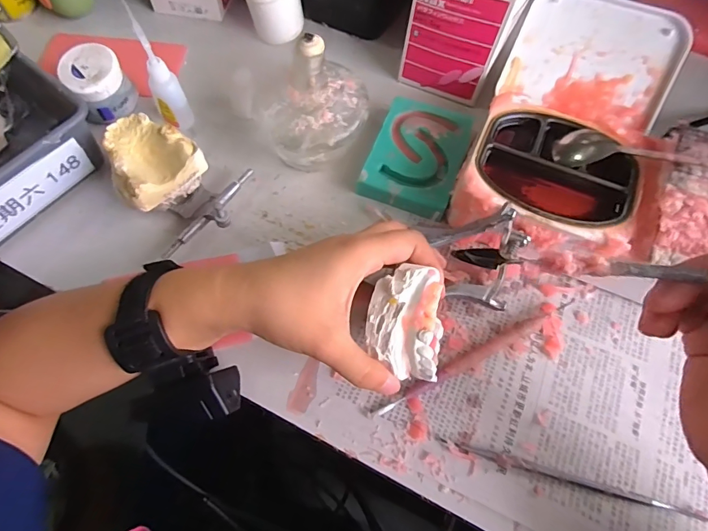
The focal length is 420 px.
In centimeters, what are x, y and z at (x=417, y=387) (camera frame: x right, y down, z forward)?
(4.3, 8.5, 30.2)

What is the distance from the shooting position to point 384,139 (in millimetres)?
368

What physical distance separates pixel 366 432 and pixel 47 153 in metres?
0.317

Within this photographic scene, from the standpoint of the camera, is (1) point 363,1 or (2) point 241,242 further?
(1) point 363,1

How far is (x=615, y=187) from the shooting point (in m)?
0.323

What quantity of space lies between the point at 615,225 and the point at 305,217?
22.7 centimetres

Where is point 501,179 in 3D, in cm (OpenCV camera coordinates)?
(11.0, -6.5, 33.2)

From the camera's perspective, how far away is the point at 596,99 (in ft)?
1.214

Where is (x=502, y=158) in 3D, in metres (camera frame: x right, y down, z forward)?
(0.111, -0.082, 0.332)

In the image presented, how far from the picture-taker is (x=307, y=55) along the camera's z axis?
293 mm

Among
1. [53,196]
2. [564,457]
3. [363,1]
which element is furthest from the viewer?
[363,1]

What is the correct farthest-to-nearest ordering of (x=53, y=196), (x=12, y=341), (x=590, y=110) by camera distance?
(x=590, y=110) → (x=53, y=196) → (x=12, y=341)

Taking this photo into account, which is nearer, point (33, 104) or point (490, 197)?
point (490, 197)

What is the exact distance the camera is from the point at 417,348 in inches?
9.39

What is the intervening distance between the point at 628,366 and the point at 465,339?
116 mm

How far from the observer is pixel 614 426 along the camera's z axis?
0.997ft

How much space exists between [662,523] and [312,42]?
1.268 ft

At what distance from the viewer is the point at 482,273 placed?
1.128ft

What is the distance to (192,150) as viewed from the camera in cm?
31.4

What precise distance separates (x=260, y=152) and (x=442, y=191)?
0.169m

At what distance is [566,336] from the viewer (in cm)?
32.7

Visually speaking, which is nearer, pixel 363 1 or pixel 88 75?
pixel 88 75

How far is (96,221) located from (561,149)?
38.3 centimetres
